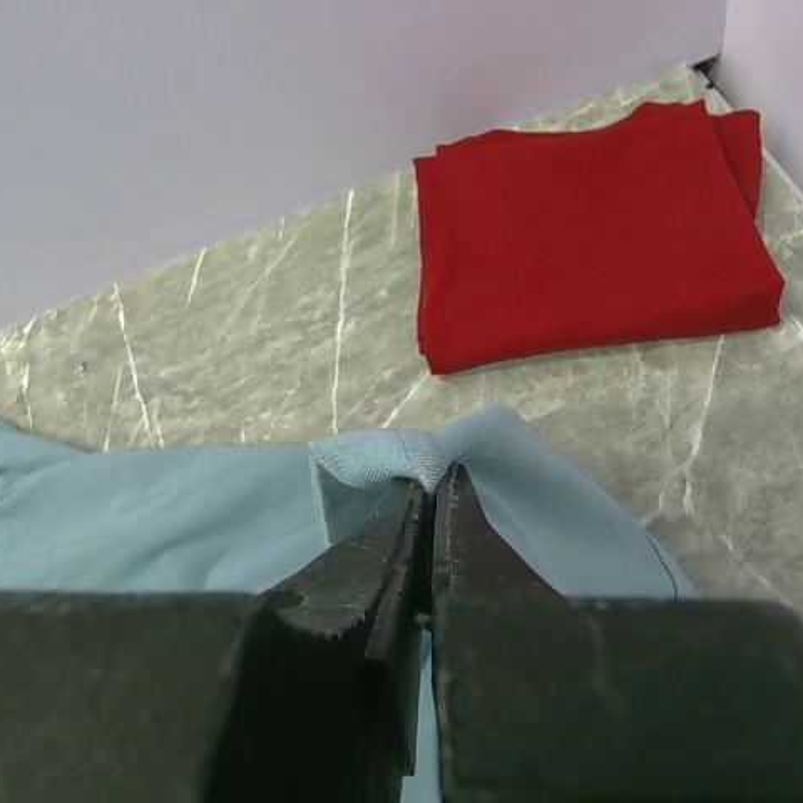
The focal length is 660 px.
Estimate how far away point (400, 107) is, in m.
0.558
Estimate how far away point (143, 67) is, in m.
0.471
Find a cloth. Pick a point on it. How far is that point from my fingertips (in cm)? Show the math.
Where the fingertips would meet: at (433, 479), depth ≈ 14.9 cm
Cloth: at (609, 235), depth ≈ 48.6 cm
Forward = object depth - fingertip depth = 48.6 - 14.9 = 33.7 cm
Right of the fingertips ≈ 11.8 cm
Down from the fingertips ≈ -13.9 cm
Total distance = sqrt(forward^2 + right^2 + down^2) = sqrt(33.7^2 + 11.8^2 + (-13.9)^2) = 38.3 cm
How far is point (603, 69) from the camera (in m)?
0.580
